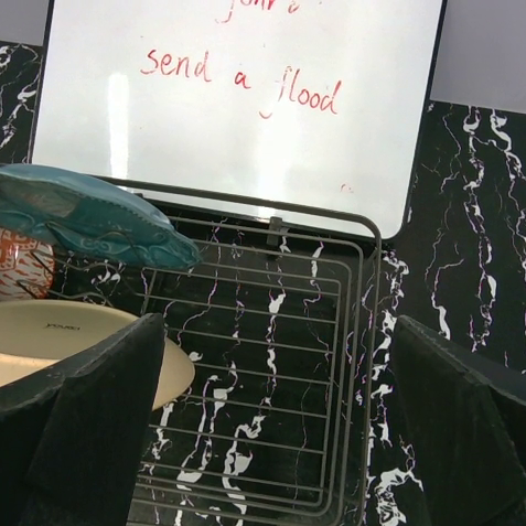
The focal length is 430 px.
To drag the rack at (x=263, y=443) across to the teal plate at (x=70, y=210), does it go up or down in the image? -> Up
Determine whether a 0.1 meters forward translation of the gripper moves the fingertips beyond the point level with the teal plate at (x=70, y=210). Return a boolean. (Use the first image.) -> False
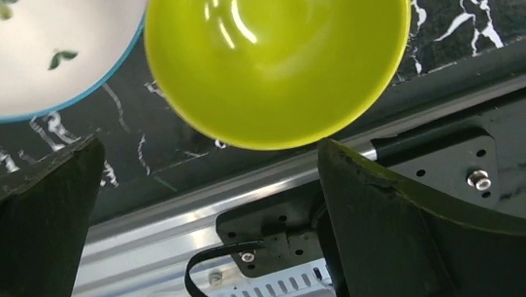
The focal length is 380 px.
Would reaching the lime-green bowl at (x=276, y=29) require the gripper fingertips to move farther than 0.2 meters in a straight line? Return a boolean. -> False
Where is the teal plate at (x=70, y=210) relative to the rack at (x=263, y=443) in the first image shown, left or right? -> Left
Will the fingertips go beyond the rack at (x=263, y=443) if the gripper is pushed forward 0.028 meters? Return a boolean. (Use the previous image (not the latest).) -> False
